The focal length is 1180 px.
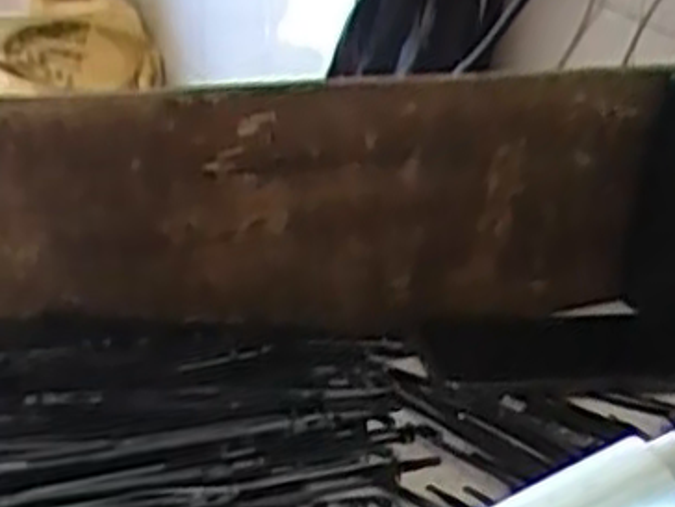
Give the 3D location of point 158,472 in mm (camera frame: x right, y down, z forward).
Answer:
(-76, 94, 509)

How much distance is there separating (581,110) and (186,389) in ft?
0.927

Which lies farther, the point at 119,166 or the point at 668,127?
the point at 668,127

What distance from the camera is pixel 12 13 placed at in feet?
5.526

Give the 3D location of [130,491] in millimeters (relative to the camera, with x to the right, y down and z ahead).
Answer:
(-87, 100, 501)

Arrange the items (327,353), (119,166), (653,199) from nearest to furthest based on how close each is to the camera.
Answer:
(119,166)
(327,353)
(653,199)

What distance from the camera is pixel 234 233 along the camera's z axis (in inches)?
24.37

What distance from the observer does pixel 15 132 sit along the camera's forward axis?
53.9cm

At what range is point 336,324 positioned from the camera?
651 mm

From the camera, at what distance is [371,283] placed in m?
0.663

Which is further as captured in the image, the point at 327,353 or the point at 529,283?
the point at 529,283

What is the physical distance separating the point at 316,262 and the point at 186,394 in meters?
0.121

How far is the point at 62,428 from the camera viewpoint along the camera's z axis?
0.527m

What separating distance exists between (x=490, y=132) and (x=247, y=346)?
0.583ft

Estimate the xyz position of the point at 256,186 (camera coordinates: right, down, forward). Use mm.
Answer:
(-41, -34, 614)

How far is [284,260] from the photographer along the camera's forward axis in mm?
640

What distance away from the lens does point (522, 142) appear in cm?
66.5

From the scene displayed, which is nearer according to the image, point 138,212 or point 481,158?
point 138,212

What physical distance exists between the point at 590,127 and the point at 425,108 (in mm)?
116

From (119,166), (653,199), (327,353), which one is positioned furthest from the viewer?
(653,199)

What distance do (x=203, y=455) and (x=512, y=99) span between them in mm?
267

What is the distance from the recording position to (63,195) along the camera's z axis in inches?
22.13

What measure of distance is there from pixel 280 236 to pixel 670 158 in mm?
242
